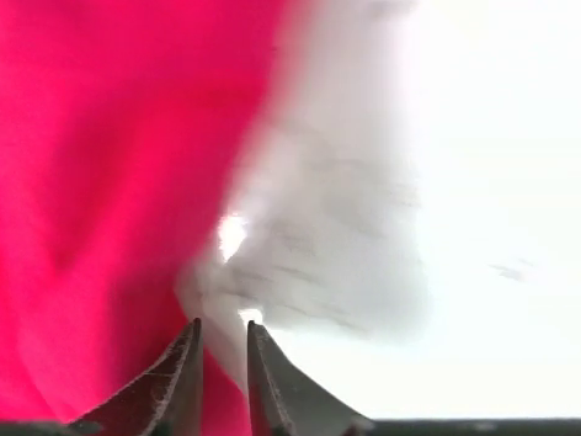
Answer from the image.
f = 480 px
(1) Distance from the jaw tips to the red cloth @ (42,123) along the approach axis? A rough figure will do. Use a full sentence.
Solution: Along the tool axis, the red cloth @ (42,123) sits beyond the tool tip by 0.04 m.
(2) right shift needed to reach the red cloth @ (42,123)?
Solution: No
